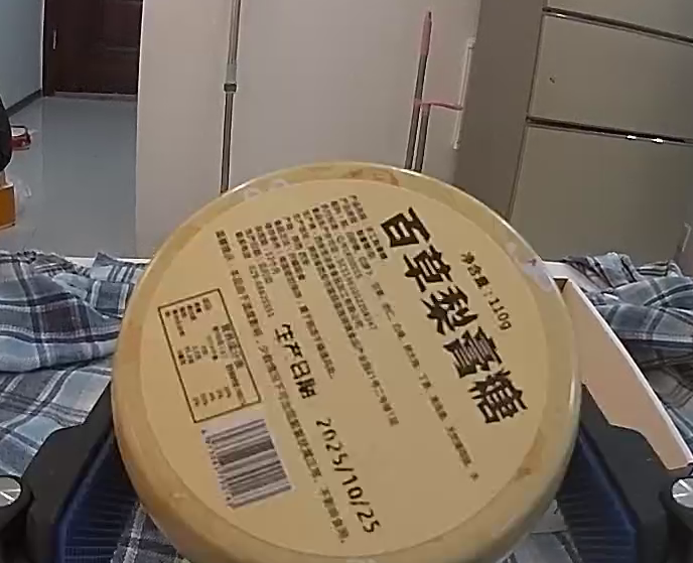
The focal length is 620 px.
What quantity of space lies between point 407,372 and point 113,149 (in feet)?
10.887

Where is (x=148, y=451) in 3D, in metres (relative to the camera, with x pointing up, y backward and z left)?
(-0.023, -0.077, 0.026)

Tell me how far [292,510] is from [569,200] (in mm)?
1458

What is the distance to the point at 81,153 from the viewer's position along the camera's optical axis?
9.629 ft

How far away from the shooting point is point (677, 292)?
44.2 cm

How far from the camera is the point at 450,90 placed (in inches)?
68.06

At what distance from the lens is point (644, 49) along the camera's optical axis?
124.6 centimetres

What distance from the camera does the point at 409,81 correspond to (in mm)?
1703

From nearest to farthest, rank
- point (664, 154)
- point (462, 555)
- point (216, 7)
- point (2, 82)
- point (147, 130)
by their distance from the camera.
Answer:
1. point (462, 555)
2. point (664, 154)
3. point (216, 7)
4. point (147, 130)
5. point (2, 82)

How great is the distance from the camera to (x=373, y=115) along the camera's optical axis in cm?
173.3

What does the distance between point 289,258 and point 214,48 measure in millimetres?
1671

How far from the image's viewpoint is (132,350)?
85 mm

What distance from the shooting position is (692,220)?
1747 millimetres

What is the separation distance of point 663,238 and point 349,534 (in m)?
1.663

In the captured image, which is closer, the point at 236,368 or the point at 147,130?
the point at 236,368

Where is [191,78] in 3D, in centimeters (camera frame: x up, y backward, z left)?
(56.1, -162.7, 43.5)

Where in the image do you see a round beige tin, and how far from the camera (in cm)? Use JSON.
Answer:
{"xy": [348, 387], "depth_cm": 8.2}

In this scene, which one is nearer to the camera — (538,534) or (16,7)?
(538,534)
